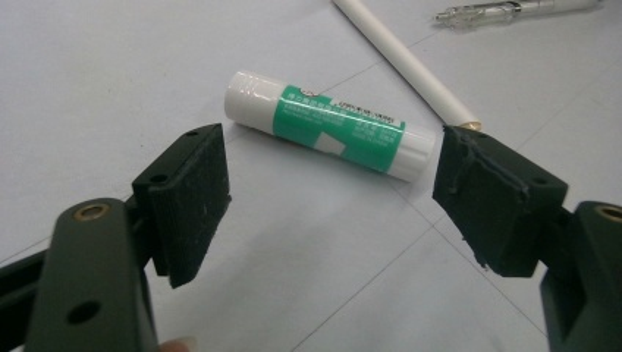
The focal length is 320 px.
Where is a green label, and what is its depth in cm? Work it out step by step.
Location: (320, 122)
Opposite edges: (278, 107), (397, 148)
Apparent size = √((397 − 278)² + (148 − 107)²) = 126 px
Actual size ≈ 5.6 cm
Depth = focal length × actual size / apparent size = 320 × 5.6 / 126 = 14.2 cm
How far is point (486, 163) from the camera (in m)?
0.08
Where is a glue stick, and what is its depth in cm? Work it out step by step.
Location: (339, 128)
Opposite edges: (226, 91), (427, 158)
Apparent size = √((427 − 226)² + (158 − 91)²) = 212 px
Actual size ≈ 9.5 cm
Depth = focal length × actual size / apparent size = 320 × 9.5 / 212 = 14.3 cm
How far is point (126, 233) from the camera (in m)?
0.07
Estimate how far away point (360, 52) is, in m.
0.20
